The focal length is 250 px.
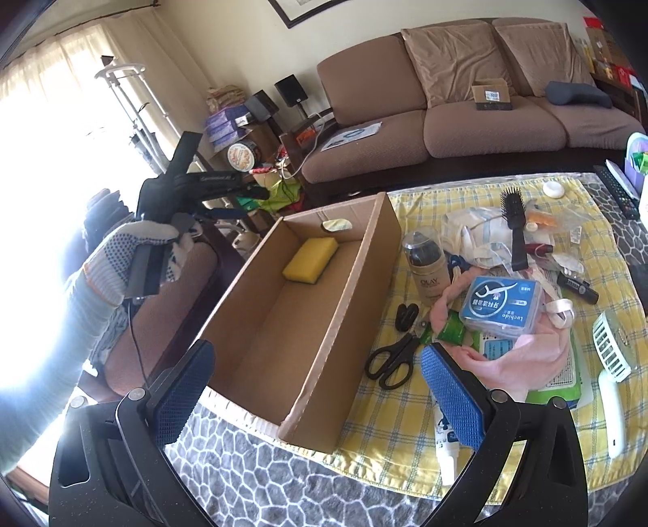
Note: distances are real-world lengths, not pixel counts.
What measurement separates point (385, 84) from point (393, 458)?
1609 millimetres

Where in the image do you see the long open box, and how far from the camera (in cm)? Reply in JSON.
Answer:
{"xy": [284, 320], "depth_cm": 41.3}

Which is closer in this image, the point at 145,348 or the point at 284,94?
the point at 145,348

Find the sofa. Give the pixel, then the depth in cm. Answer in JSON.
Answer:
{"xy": [466, 101], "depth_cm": 85.8}

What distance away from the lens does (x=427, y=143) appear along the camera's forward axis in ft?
2.71

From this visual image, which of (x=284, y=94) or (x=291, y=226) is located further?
(x=284, y=94)

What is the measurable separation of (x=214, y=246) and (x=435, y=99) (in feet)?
4.35

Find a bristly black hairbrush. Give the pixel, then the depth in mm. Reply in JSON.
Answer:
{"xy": [515, 227], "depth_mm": 260}

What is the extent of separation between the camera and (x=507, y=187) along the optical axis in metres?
0.37

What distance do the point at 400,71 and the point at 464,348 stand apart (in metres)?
1.50

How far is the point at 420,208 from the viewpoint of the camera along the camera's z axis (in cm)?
45.9

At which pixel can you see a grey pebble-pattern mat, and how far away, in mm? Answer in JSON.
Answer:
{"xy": [259, 478], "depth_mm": 224}

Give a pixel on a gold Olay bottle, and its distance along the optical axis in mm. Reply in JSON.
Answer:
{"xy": [429, 268], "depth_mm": 269}

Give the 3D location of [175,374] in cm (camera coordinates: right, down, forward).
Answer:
(-5.5, 4.1, 7.9)

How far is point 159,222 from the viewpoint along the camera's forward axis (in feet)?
0.77

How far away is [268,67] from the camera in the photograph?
1417 millimetres

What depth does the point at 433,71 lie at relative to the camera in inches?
35.25

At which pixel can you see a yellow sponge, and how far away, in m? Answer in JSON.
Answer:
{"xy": [311, 260], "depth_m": 0.455}

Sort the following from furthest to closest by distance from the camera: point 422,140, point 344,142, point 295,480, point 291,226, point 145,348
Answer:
1. point 344,142
2. point 422,140
3. point 145,348
4. point 291,226
5. point 295,480

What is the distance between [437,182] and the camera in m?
0.92

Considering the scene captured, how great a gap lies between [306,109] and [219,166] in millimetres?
806

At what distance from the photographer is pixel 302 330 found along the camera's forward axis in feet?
1.24

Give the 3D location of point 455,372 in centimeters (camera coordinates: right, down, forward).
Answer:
(5.4, 4.0, 8.1)
